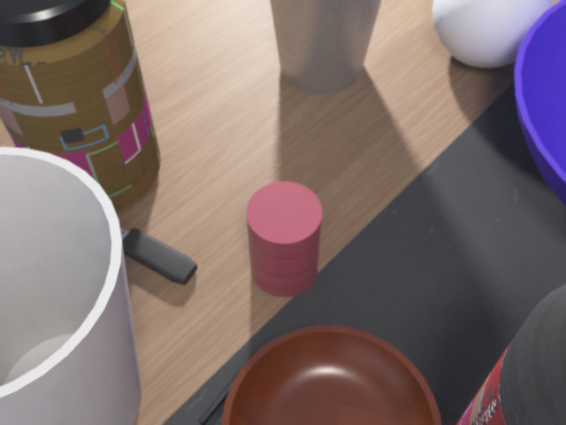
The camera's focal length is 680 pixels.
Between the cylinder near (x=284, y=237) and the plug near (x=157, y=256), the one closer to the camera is the cylinder.
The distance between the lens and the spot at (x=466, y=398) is 29 centimetres.
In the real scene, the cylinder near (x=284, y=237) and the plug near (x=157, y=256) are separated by 8 centimetres, point to point.
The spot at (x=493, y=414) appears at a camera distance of 19 centimetres.
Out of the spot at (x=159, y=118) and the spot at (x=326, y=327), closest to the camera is the spot at (x=326, y=327).
